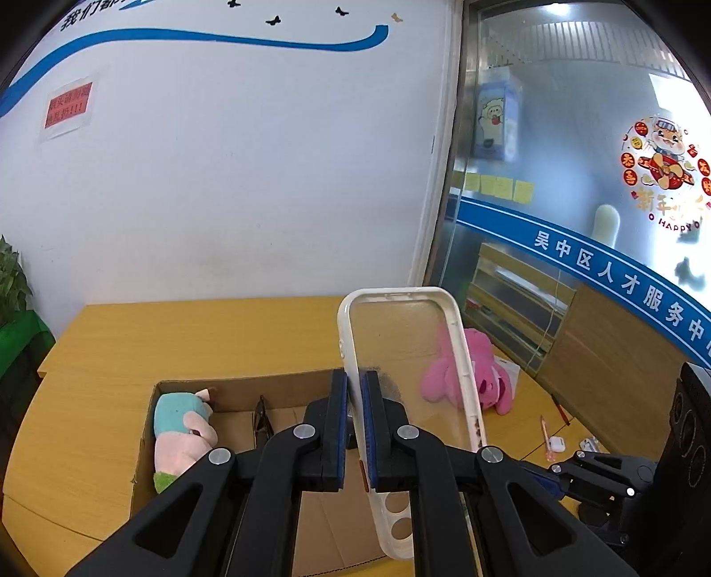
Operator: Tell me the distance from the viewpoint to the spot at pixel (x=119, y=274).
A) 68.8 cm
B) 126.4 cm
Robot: A
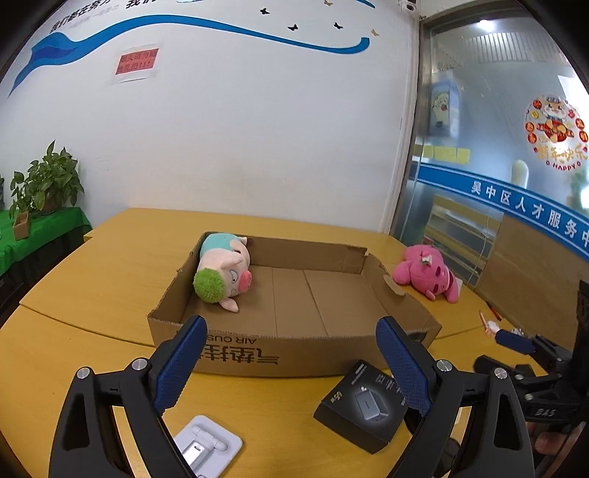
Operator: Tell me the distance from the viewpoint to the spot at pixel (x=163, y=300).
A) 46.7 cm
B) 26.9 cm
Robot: B
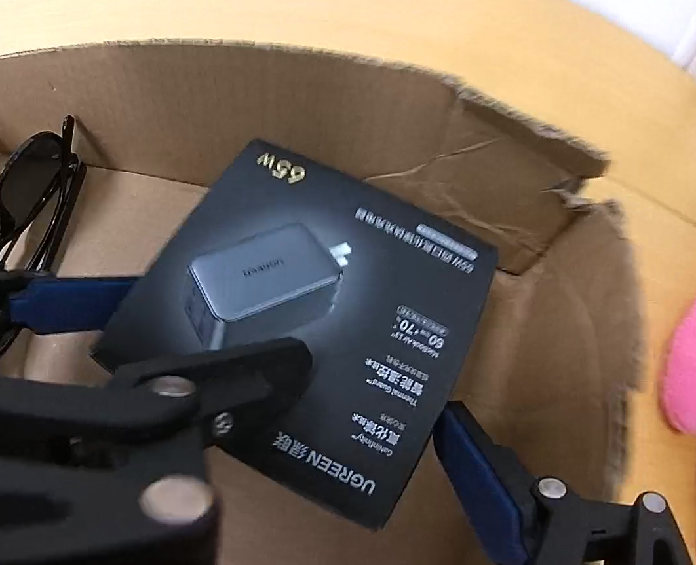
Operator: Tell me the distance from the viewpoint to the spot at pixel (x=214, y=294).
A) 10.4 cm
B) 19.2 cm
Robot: A
